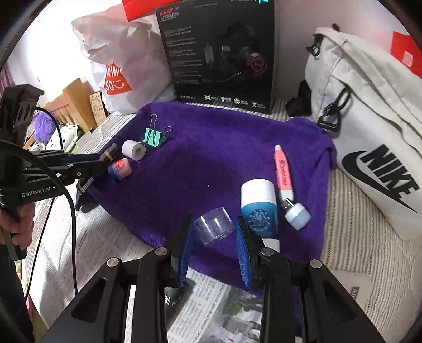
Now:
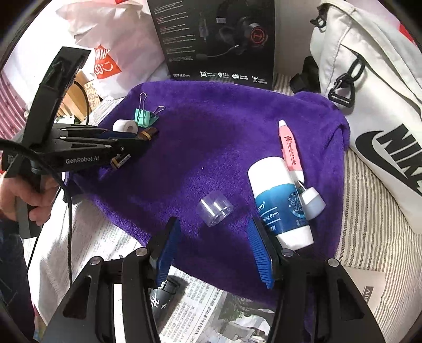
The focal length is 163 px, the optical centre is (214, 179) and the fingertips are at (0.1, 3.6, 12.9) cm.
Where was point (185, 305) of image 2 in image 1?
[193, 302]
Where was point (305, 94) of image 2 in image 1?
[297, 119]
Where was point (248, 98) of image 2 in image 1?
[246, 123]
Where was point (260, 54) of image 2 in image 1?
[260, 81]
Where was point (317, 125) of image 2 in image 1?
[307, 148]
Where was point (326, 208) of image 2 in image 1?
[312, 219]
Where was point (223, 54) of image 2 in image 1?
[226, 80]
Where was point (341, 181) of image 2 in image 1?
[326, 197]
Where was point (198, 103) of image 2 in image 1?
[202, 125]
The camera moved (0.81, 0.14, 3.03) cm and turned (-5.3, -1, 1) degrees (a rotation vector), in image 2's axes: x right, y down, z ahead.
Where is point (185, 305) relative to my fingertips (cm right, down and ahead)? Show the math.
Match in image 1: (193, 302)
Lens distortion: significant, but it mostly cancels in the depth
Without the rotation = (193, 302) rotated by (5.3, 1, -1) degrees = (199, 280)
Parallax in y = 280 - 305 = -25 px
Pixels from centre = 280 - 179 = 101 px
Depth = (focal length * move down - pixels from centre * move ahead) / parallax = (163 * 0.14 - 101 * 3.03) / (-25) = (22.82 - 306.03) / (-25) = -283.21 / (-25) = 11.3 cm
Right of the camera ~ -2.6 cm
Down from the camera ~ 11.4 cm
From the fingertips = (right, down, depth) - fingertips = (-2.6, 11.4, 11.3) - (0.1, 3.6, 12.9) = (-2.7, 7.8, -1.6) cm
Would closing now pinch that exact spot? no
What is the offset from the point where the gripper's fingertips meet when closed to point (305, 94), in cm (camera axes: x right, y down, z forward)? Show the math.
Match in image 1: (297, 119)
Lens distortion: too large to triangulate
Depth by eye ~ 16.9 cm
Right of the camera ~ 12.0 cm
Down from the camera ~ -11.3 cm
From the fingertips = (right, down, depth) - fingertips = (12.0, -11.3, 16.9) - (0.1, 3.6, 12.9) = (11.9, -14.9, 4.0) cm
Would closing now pinch that exact spot? no
